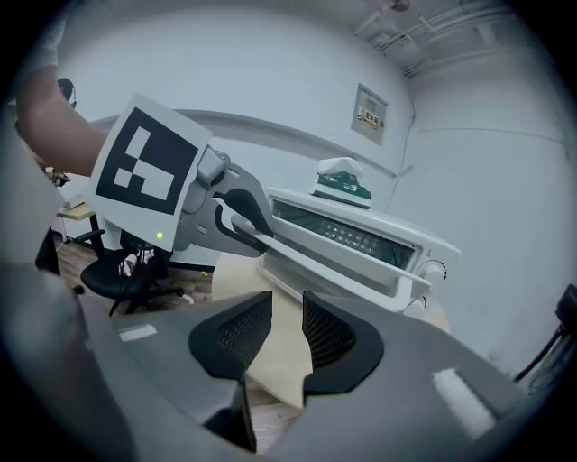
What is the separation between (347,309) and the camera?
0.236ft

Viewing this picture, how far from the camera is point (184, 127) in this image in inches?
2.61

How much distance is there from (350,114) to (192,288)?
2.107 meters

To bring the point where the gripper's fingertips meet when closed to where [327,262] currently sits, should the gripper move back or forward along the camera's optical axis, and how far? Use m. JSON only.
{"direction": "forward", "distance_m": 0.082}

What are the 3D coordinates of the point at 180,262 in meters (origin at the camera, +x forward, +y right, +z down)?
(1.144, -1.100, 0.369)

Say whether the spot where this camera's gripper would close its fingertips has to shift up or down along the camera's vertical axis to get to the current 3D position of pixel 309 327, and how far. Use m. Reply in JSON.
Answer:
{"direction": "down", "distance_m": 0.029}

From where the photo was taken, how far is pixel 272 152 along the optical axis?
1.048 m

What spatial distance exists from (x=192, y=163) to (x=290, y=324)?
0.333 meters

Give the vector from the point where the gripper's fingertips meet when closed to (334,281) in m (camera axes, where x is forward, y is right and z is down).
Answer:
(0.019, 0.052, 0.003)

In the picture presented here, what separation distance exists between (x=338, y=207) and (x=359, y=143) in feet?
4.083

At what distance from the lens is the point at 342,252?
164 millimetres

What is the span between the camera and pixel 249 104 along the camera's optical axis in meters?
0.765

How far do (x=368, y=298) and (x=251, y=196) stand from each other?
0.166m

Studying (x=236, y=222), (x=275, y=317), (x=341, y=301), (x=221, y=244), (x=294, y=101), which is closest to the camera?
(x=341, y=301)

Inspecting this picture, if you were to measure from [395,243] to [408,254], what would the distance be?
0.107 feet

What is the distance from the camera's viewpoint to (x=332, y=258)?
0.172m

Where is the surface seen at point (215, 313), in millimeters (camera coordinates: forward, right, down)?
(64, -42, 50)

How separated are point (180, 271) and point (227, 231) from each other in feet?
4.917

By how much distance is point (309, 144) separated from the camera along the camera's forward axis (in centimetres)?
109.2

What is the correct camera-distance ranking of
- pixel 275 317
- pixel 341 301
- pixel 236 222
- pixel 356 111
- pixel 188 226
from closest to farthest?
pixel 341 301 < pixel 188 226 < pixel 236 222 < pixel 275 317 < pixel 356 111

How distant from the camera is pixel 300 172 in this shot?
1.162m

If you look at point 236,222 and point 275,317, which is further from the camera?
point 275,317

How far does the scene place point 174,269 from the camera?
112.4 cm

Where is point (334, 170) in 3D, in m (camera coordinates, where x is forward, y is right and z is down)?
(0.335, 0.118, -0.147)

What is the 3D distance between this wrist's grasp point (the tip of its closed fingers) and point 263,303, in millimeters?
18

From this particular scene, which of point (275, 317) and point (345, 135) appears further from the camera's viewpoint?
point (345, 135)

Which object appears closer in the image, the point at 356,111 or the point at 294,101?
the point at 294,101
